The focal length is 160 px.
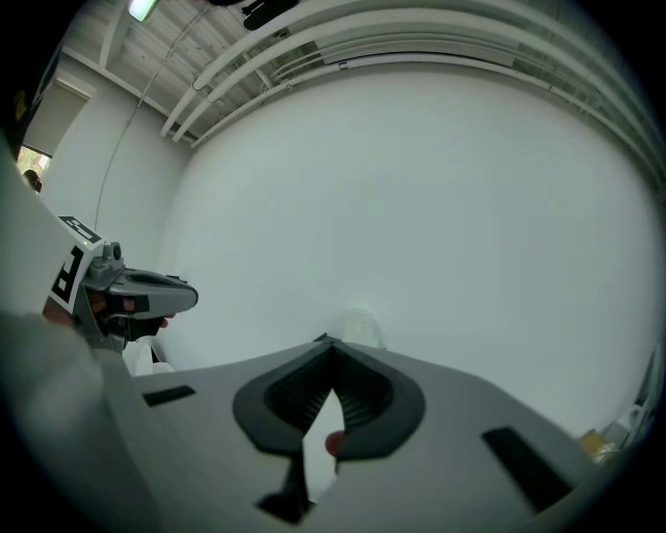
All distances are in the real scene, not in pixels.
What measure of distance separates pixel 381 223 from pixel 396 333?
0.949 feet

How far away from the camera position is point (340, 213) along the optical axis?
0.457m

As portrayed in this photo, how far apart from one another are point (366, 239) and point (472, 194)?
0.334 m

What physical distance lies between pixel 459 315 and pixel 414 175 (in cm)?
40.0

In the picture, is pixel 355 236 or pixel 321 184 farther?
pixel 321 184

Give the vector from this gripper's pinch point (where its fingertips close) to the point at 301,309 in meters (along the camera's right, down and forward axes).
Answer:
(-0.086, 0.082, 0.346)

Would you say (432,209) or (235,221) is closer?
(432,209)

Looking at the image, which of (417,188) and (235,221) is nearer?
(417,188)

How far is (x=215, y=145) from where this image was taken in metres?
0.996

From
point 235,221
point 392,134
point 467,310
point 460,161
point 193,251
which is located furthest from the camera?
point 193,251

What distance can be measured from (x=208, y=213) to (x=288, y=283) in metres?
0.735

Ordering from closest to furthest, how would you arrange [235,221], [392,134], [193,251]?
[392,134], [235,221], [193,251]

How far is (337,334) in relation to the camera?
1.321 feet

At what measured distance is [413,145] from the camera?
0.408m

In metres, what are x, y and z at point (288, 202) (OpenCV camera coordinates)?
(-0.159, -0.225, 0.537)

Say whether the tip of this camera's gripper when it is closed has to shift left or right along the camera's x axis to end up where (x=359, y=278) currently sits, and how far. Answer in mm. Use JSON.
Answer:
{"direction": "right", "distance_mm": 78}

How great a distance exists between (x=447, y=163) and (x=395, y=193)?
0.653 feet

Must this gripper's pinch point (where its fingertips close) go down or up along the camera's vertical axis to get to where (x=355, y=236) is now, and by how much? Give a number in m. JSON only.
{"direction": "up", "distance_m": 0.130}

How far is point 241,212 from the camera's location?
2.061 ft

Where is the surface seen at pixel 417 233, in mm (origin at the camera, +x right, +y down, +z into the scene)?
(219, -79, 372)

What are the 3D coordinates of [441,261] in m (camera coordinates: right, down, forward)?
(0.268, -0.007, 0.341)

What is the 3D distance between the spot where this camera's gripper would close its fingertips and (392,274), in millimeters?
317

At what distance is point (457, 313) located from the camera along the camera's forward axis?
30.9cm

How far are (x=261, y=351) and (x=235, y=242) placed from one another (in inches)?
17.83

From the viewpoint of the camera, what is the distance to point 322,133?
54.9 cm

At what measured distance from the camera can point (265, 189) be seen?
23.47 inches

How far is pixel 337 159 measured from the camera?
49.6cm
